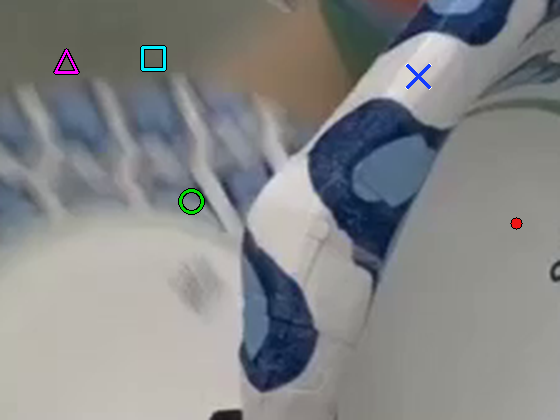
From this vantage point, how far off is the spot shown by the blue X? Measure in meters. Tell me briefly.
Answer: 0.086 metres or so.
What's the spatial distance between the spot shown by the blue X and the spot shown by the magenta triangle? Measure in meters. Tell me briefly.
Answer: It comes to 1.711 metres.
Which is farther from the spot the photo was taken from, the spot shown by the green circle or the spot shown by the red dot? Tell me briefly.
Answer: I think the spot shown by the green circle.
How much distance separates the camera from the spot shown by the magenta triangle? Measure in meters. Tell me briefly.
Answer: Maybe 1.706 metres.
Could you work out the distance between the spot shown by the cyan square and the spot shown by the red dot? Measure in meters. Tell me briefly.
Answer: It's about 1.626 metres.
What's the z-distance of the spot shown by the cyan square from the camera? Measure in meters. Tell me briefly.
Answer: About 1.708 metres from the camera.
